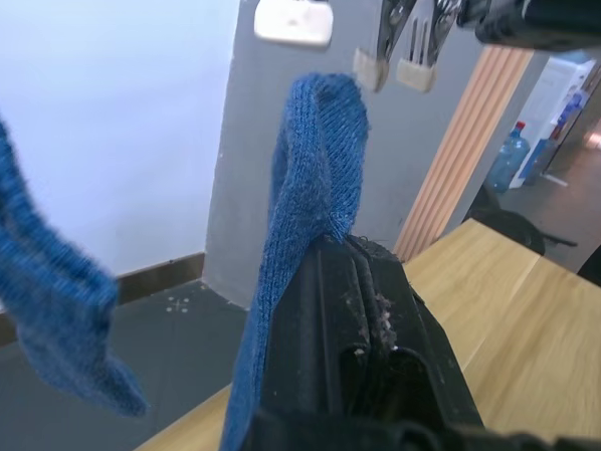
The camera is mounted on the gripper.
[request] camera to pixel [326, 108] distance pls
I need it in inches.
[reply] 3.8 inches
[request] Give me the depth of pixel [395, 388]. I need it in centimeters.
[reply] 6.1 centimeters
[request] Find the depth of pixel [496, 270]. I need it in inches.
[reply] 18.0 inches
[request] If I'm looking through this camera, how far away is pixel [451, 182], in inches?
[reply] 23.2 inches
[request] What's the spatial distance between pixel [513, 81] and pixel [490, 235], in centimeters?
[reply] 20.4 centimeters
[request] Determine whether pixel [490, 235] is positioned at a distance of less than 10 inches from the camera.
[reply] No
